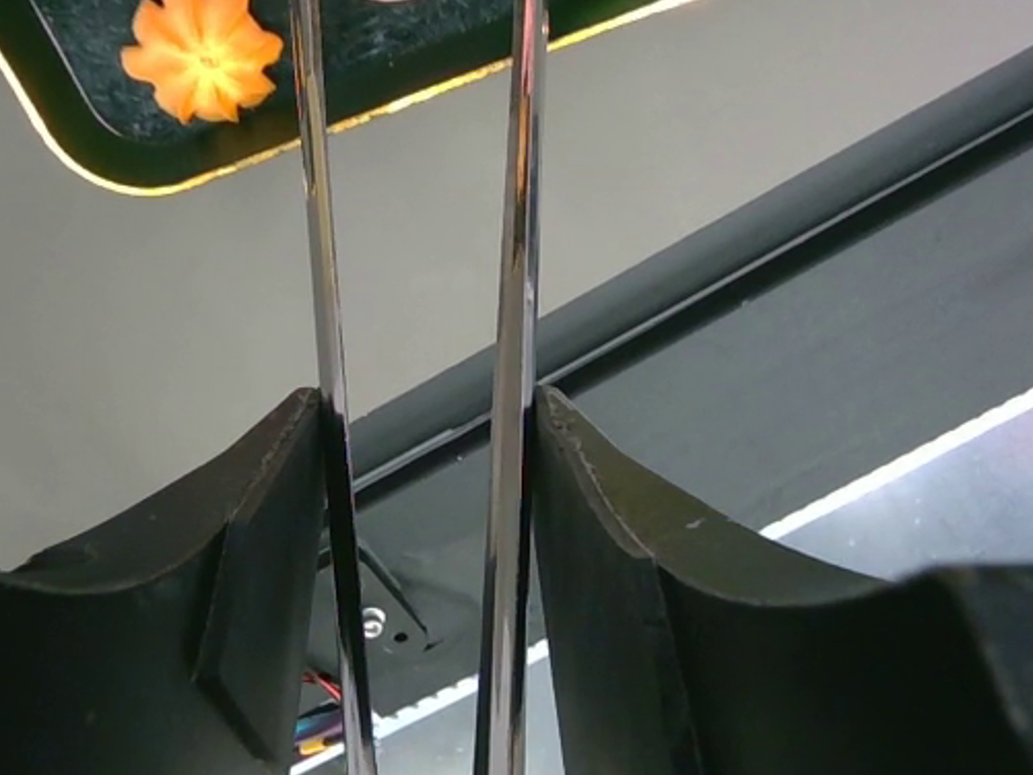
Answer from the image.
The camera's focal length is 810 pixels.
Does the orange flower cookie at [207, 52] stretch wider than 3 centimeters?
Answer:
yep
